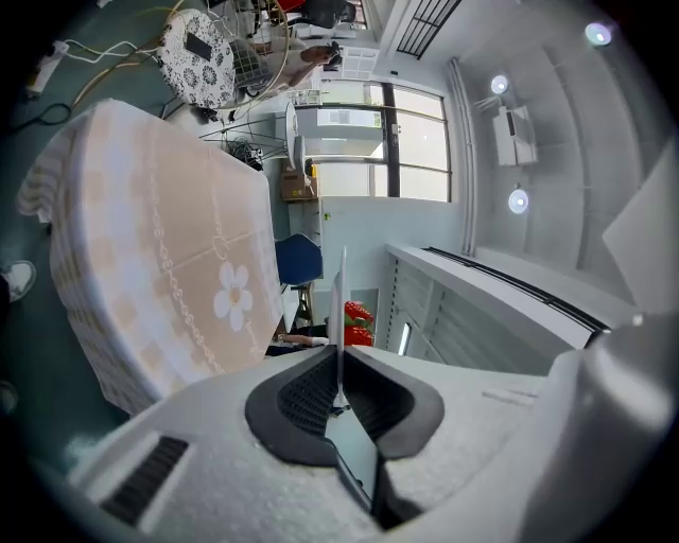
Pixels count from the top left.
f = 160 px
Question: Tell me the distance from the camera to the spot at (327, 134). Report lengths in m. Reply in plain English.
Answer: It's roughly 2.30 meters from the lens.

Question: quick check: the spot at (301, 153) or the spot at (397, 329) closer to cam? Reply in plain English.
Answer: It looks like the spot at (301, 153) is nearer.

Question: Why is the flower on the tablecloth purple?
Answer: The large flower on the tablecloth is not purple; it is white with a yellowish center.

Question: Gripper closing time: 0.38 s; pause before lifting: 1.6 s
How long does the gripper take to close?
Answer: The gripper takes 0.38 s to close.

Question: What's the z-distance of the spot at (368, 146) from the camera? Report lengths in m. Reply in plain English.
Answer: Approximately 2.66 meters.

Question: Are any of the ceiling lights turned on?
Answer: Yes, they are on.

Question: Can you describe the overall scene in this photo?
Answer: This is a sideways, wide-angle view of an indoor room with a gripper in the foreground. A table covered with a beige and white cloth stands on a green floor, with a blue chair near it. There are windows in the background and lights on the ceiling.

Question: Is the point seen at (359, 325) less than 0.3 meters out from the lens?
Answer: yep

